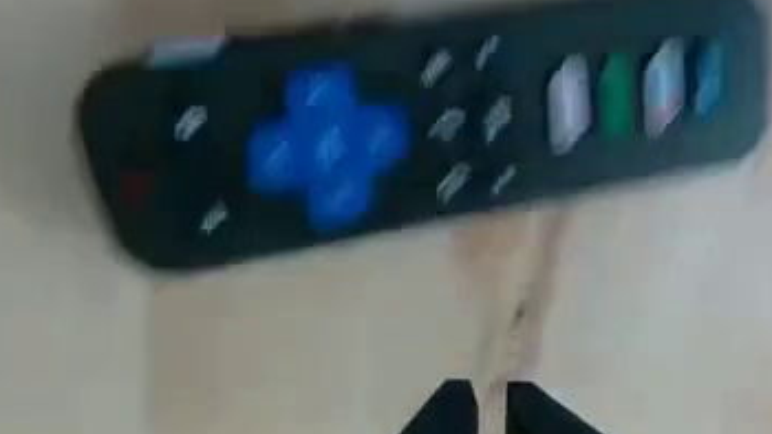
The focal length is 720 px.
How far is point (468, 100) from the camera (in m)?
0.149
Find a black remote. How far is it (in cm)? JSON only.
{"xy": [331, 133], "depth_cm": 14.3}
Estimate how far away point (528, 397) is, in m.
0.099
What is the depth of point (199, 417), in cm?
17.9
